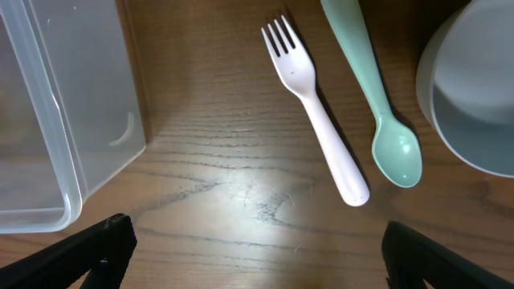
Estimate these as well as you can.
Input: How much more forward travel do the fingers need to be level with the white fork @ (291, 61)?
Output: The forward offset of the white fork @ (291, 61) from the gripper's fingertips along the gripper's pointing direction is 12.5 cm.
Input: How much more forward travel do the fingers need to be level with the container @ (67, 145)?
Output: The forward offset of the container @ (67, 145) from the gripper's fingertips along the gripper's pointing direction is 4.5 cm.
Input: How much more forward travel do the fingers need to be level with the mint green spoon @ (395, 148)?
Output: The forward offset of the mint green spoon @ (395, 148) from the gripper's fingertips along the gripper's pointing direction is 10.6 cm.
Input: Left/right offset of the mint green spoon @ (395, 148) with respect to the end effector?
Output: To be in line with the mint green spoon @ (395, 148), the fingertips should slide 10.6 cm right.
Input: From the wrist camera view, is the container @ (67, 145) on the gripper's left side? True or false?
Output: True.
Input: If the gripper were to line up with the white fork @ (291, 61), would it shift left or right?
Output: For alignment with the white fork @ (291, 61), the direction of travel is right.
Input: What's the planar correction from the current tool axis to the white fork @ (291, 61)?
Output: The sideways and vertical offset from the gripper's axis to the white fork @ (291, 61) is 2.6 cm right and 4.7 cm up.
